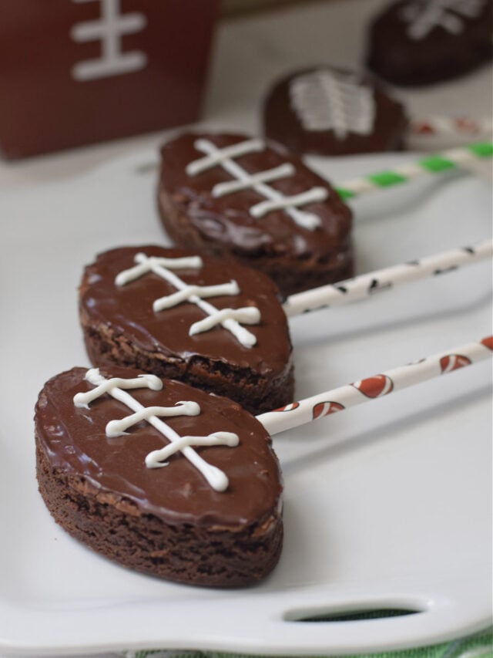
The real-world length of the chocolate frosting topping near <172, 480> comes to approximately 3 inches.
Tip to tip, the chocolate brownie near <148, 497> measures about 3 inches.
